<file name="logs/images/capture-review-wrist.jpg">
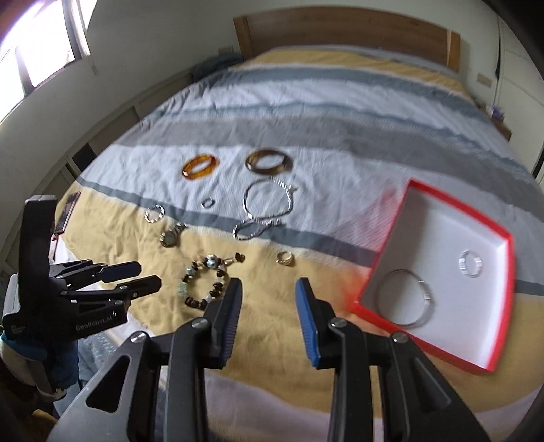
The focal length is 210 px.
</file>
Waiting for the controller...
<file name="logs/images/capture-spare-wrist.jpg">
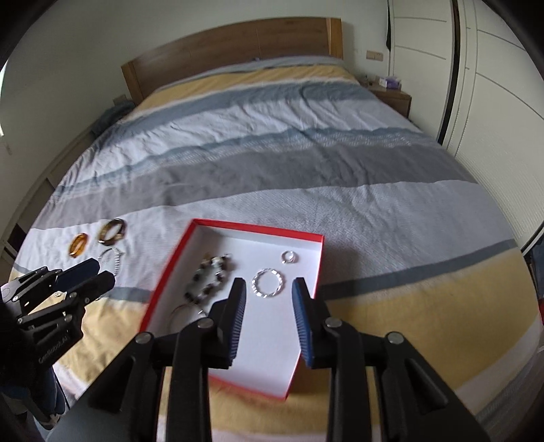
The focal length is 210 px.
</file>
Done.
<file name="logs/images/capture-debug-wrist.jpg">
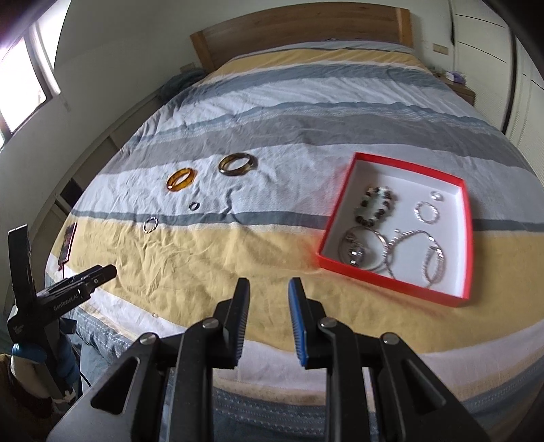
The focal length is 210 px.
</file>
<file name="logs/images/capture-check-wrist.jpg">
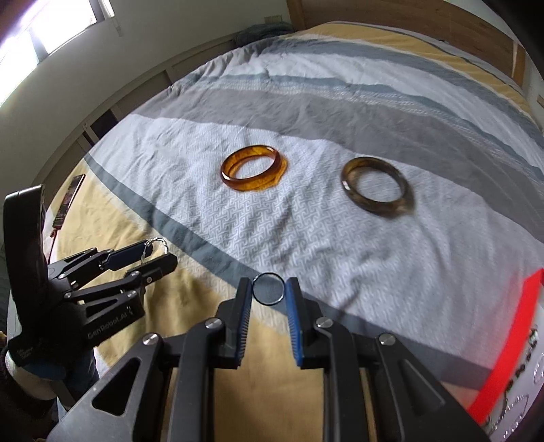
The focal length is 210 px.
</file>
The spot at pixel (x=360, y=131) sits 25 cm from the camera.
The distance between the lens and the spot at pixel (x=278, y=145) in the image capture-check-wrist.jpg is 26 cm.
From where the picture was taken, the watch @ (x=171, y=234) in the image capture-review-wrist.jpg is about 30 cm away.
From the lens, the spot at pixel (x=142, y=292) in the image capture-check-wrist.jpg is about 13 cm away.
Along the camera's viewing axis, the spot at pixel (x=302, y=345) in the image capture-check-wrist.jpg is 7 cm out.
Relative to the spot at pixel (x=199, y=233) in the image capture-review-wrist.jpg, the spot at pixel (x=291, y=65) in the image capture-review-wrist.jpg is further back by 66 cm.
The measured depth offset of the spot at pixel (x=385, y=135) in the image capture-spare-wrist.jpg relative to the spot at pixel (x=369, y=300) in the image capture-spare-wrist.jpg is 25 cm.
